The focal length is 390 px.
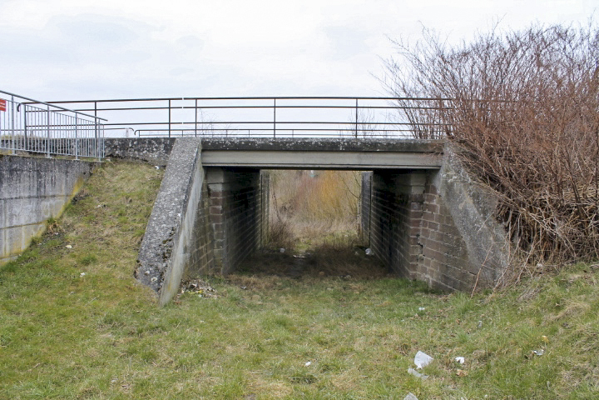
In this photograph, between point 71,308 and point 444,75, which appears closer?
point 71,308

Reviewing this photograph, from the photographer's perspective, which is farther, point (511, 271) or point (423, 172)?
point (423, 172)

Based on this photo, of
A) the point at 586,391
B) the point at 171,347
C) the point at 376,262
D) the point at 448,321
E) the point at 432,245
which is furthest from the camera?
the point at 376,262

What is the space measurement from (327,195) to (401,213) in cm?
1242

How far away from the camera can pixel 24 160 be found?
259 inches

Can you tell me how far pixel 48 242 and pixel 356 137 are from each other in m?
6.36

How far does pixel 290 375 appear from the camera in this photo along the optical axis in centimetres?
423

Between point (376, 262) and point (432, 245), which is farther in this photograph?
point (376, 262)

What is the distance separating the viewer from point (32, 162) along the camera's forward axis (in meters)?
6.77

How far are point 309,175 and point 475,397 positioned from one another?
22947mm

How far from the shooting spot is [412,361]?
4.47m

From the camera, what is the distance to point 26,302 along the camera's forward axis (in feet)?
17.3

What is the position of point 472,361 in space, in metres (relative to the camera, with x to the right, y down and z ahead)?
(1.87, 1.74, 4.27)

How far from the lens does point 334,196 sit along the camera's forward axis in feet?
71.9

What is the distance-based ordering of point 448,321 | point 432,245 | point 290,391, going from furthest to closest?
point 432,245 → point 448,321 → point 290,391

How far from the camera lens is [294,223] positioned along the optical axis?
68.7 feet

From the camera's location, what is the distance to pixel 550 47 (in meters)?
8.66

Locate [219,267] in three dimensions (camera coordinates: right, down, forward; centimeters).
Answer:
(-181, 153, 891)

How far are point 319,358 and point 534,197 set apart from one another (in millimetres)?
4215

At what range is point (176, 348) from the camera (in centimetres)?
468

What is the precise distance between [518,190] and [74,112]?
28.9 ft

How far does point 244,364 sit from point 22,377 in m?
2.19

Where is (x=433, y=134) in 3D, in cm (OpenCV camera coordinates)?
(316, -154, 928)
